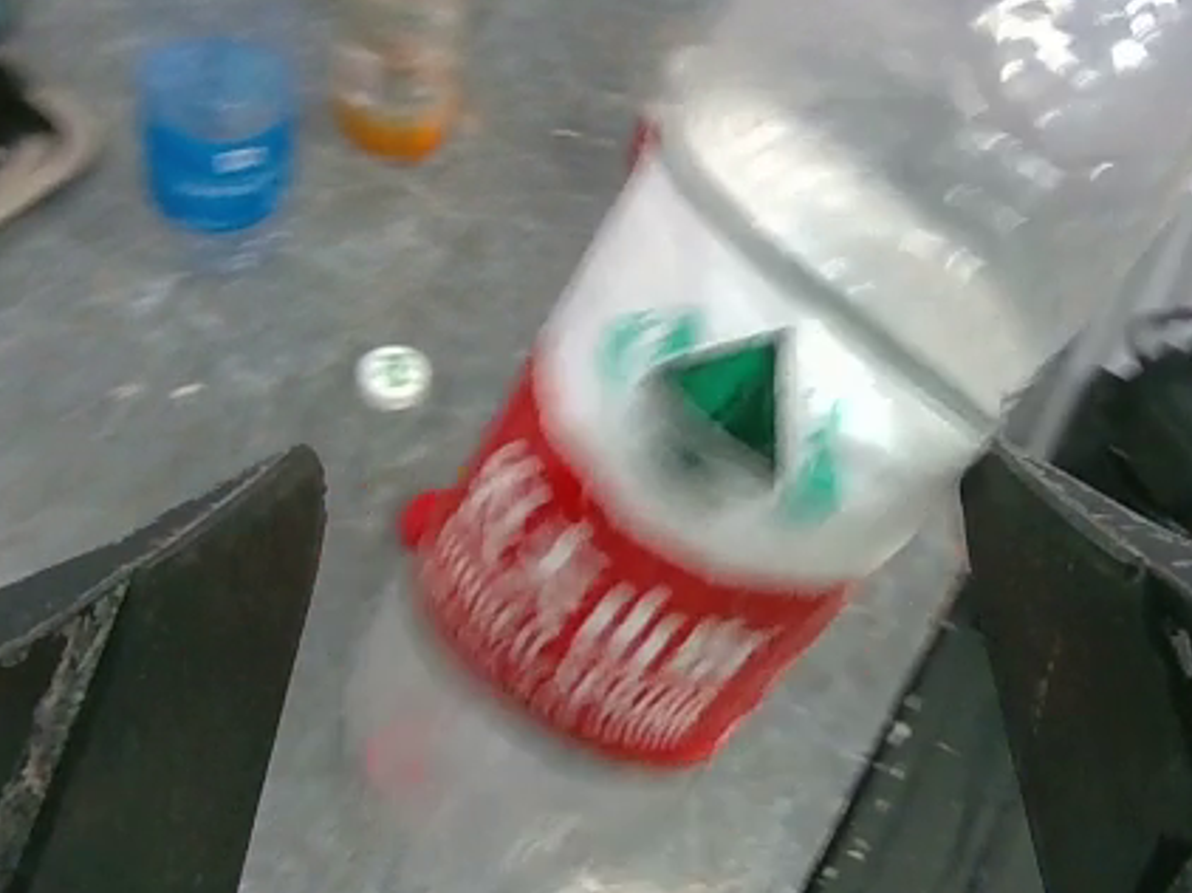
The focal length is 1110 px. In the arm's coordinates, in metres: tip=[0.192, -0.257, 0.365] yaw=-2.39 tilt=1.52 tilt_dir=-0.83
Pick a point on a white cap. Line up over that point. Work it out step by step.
White cap: pixel (391, 374)
Where the gripper would land: (639, 480)
Offset right in the image ≈ -0.049 m
Offset up in the image ≈ 0.229 m
Image right, in the arm's axes = (cos(yaw), sin(yaw)) = (cos(-2.39), sin(-2.39)) = (-0.731, -0.683)
Image up, in the arm's axes = (-sin(yaw), cos(yaw)) = (0.683, -0.731)
Move = offset right * image right + offset up * image up = -0.049 * (-0.731, -0.683) + 0.229 * (0.683, -0.731) = (0.192, -0.134) m
Goal = tip + move = (0.192, -0.257) + (0.192, -0.134) = (0.384, -0.391) m
Distance to move = sqrt(0.192^2 + (-0.134)^2) = 0.234 m
Already lined up (within 0.02 m)? 0.234 >= 0.02, so no
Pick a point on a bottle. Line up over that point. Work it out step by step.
Bottle: pixel (216, 69)
Where the gripper would land: (639, 480)
Offset right in the image ≈ -0.132 m
Offset up in the image ≈ 0.276 m
Image right, in the arm's axes = (cos(yaw), sin(yaw)) = (cos(-2.39), sin(-2.39)) = (-0.731, -0.683)
Image up, in the arm's axes = (-sin(yaw), cos(yaw)) = (0.683, -0.731)
Move = offset right * image right + offset up * image up = -0.132 * (-0.731, -0.683) + 0.276 * (0.683, -0.731) = (0.285, -0.112) m
Goal = tip + move = (0.192, -0.257) + (0.285, -0.112) = (0.477, -0.369) m
Distance to move = sqrt(0.285^2 + (-0.112)^2) = 0.306 m
Already lined up (within 0.02 m)? 0.306 >= 0.02, so no
